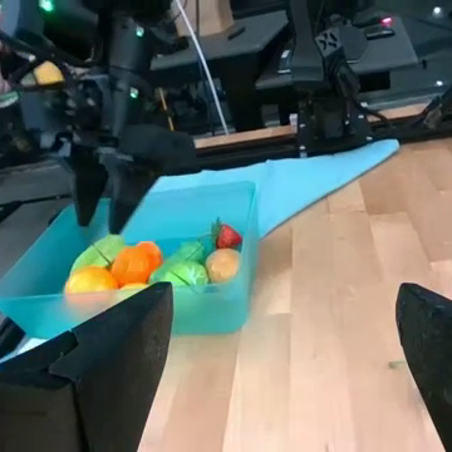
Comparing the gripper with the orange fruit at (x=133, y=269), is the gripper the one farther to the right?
Yes
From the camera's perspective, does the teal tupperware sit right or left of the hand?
Left
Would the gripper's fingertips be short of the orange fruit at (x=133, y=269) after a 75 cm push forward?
No
